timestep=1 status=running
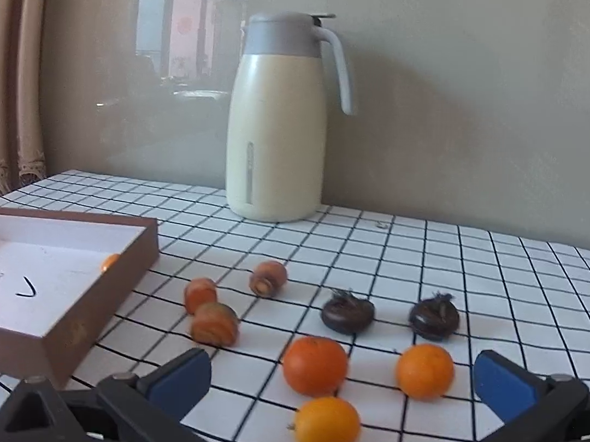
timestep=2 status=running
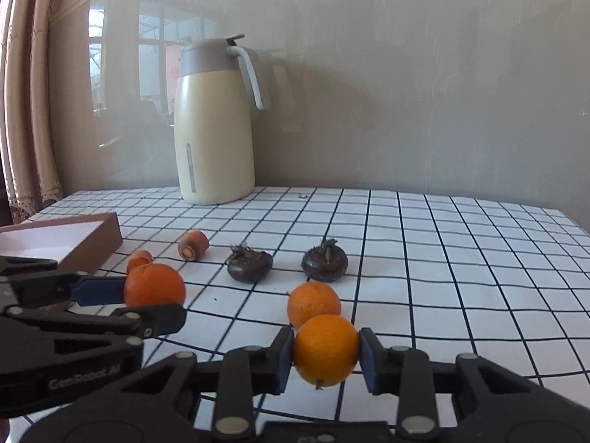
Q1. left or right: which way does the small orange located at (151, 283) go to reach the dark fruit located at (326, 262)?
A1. Right.

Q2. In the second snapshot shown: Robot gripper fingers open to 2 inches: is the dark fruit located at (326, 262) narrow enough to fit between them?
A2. Yep.

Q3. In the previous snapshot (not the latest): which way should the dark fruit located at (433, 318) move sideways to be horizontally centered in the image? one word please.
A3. Left.

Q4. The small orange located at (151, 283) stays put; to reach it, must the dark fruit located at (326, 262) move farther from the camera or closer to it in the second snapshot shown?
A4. Closer.

